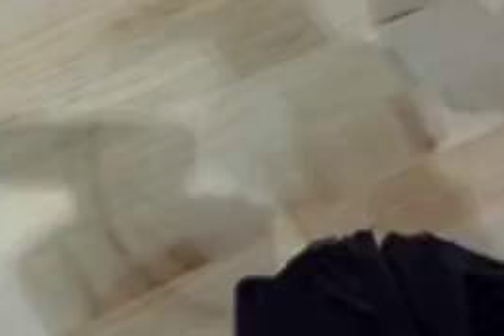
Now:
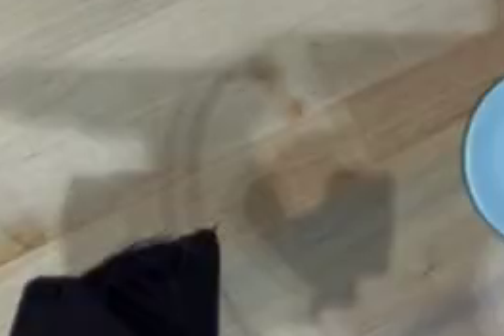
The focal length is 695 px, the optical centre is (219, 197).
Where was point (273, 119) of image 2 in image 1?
[409, 154]
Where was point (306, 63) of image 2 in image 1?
[440, 104]
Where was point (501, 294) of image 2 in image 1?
out of view
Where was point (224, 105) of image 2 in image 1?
[368, 140]
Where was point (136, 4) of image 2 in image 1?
[294, 43]
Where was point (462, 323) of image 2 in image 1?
out of view
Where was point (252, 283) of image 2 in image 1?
hidden
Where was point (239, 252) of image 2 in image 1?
hidden
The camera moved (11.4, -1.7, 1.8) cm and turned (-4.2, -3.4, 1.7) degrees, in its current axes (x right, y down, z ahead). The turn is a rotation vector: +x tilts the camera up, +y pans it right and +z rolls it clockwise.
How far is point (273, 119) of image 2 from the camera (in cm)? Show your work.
Same point in image 1: (409, 154)
Lens distortion: small
With the camera's turn undone = (409, 154) rotated by (4.2, 3.4, -1.7) degrees = (454, 95)
Parallax in x = 454 - 273 = 181 px
Pixels from centre = 454 - 219 = 235 px
Depth = (focal length × move right - pixels from centre × move ahead) / parallax = (695 × 11.4 - 235 × 1.8) / 181 = (7923 - 423) / 181 = 7500 / 181 = 41.4 cm
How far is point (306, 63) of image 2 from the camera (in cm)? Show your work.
Same point in image 1: (440, 104)
Lens distortion: small
With the camera's turn undone = (440, 104) rotated by (4.2, 3.4, -1.7) degrees = (486, 42)
Parallax in x = 486 - 306 = 180 px
Pixels from centre = 486 - 219 = 267 px
Depth = (focal length × move right - pixels from centre × move ahead) / parallax = (695 × 11.4 - 267 × 1.8) / 180 = (7923 - 480.6) / 180 = 7442.4 / 180 = 41.3 cm
